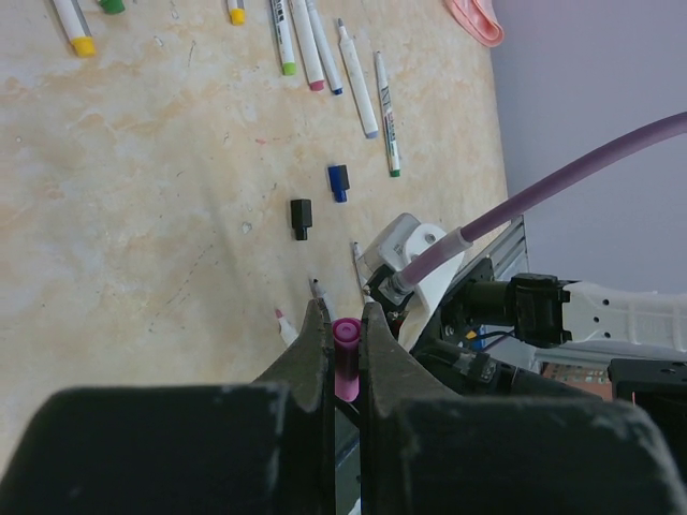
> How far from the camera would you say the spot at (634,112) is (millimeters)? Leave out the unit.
671
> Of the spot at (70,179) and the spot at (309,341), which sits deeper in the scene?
spot at (70,179)
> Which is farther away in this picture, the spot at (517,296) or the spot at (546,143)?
spot at (546,143)
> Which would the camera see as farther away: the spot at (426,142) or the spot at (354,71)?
spot at (426,142)
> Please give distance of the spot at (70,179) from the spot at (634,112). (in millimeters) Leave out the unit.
784
